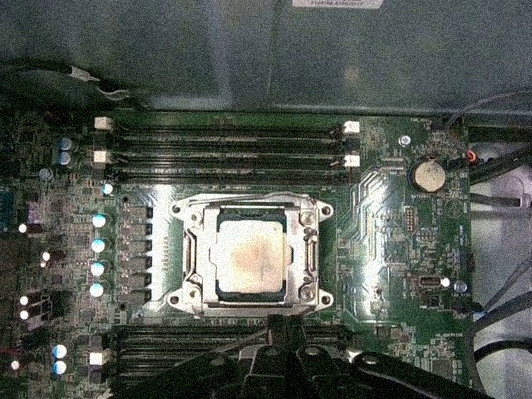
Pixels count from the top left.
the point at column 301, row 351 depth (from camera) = 11.5 centimeters
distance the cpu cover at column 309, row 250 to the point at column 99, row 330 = 13.8 centimeters
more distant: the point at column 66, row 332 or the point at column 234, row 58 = the point at column 66, row 332
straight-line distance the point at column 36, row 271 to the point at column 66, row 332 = 4.2 centimeters
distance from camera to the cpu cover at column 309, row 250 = 20.2 centimeters
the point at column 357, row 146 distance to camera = 19.8 centimeters
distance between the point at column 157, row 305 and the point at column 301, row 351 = 11.8 centimeters
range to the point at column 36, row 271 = 20.1 centimeters
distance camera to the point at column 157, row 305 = 20.2 centimeters
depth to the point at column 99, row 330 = 20.1 centimeters
